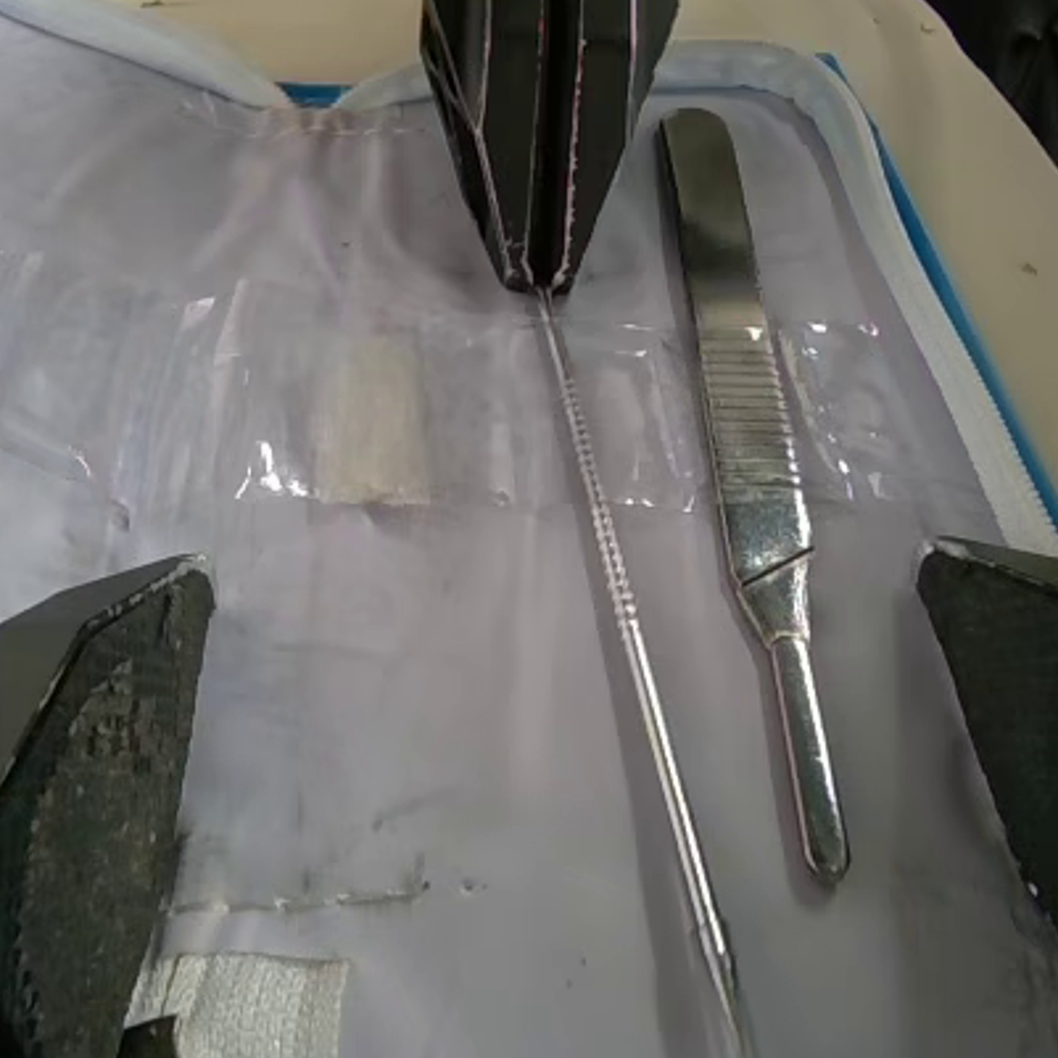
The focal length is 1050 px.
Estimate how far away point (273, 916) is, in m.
0.081
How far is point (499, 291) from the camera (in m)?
0.132
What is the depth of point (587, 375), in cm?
12.3
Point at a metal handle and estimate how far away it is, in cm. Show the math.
Pixel: (792, 666)
Edge pixels: (787, 637), (832, 881)
Span in pixels = sqrt((832 - 787)^2 + (881 - 637)^2) = 248 px
Physical span ≈ 2.3 cm
Distance from the camera = focal length * physical span / span in pixels = 1050 * 2.3 / 248 = 9.7 cm
